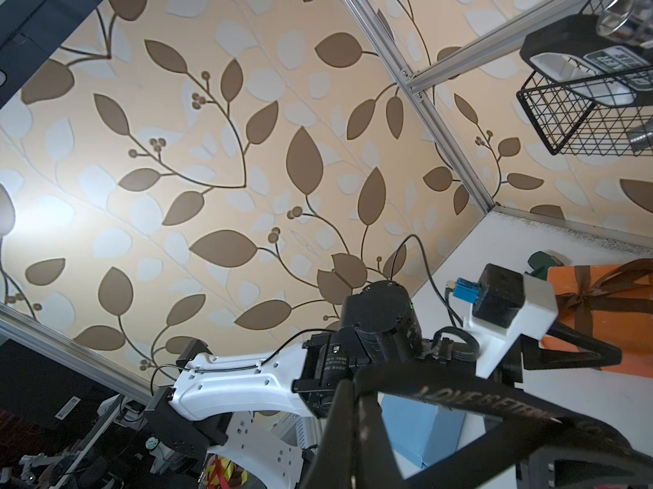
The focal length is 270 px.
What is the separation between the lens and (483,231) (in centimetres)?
77.0

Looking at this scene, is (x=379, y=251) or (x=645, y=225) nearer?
(x=645, y=225)

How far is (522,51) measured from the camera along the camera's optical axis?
0.753ft

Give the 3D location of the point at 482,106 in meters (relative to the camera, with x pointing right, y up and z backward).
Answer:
(0.339, 0.279, -0.560)

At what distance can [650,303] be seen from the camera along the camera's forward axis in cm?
32.8

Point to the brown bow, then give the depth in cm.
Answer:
(584, 296), 39.0 cm

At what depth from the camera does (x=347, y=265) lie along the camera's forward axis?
2.744 ft

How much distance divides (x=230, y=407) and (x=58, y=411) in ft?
2.940

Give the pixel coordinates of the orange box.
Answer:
[623,339]

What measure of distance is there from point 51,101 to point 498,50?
0.881 metres

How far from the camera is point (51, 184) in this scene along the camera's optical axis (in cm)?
67.0

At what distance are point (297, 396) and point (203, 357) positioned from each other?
0.162m

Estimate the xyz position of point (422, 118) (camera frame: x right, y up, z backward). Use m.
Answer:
(0.273, 0.331, -0.742)

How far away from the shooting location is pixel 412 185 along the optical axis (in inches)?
31.37

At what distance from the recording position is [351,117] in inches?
28.55

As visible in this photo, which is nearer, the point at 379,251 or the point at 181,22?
the point at 181,22

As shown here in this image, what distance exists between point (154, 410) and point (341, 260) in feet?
1.832

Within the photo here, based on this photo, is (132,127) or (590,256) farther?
(132,127)

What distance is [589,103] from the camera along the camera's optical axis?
0.263 metres
